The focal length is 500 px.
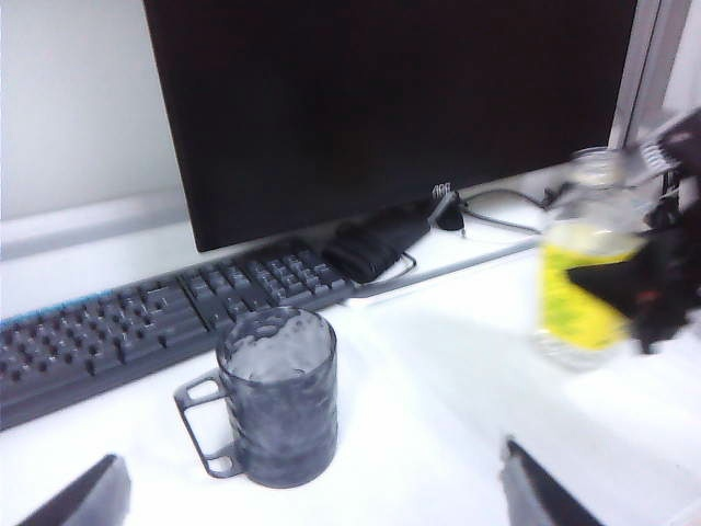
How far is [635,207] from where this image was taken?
337 mm

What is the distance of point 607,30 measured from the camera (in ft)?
1.738

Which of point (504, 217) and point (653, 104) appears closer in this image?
point (504, 217)

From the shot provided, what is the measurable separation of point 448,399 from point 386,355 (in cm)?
7.2

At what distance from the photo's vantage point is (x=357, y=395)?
408 mm

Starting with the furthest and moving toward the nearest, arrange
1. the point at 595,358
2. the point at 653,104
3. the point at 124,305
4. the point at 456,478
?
the point at 653,104
the point at 124,305
the point at 595,358
the point at 456,478

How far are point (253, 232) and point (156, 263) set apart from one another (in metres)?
0.135

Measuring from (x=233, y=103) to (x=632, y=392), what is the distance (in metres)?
0.397

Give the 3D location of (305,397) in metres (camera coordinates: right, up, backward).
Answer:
(-0.034, -0.082, -0.305)

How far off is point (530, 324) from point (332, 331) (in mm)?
241

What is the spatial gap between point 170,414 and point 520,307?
0.342m

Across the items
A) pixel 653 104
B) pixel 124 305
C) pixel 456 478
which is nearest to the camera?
pixel 456 478

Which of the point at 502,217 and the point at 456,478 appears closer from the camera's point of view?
the point at 456,478

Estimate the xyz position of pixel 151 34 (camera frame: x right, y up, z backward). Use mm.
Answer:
(-145, 160, -348)

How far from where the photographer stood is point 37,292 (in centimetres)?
48.2

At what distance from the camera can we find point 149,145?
0.487 metres

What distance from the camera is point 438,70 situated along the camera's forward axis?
1.538ft

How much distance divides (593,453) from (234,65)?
15.37 inches

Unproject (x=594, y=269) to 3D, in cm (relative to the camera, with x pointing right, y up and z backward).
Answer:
(16.0, -0.3, -34.2)

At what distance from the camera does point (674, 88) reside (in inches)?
29.36

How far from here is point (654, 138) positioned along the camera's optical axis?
28.1 cm

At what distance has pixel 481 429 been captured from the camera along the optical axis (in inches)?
14.86

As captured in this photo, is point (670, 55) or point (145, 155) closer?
point (145, 155)
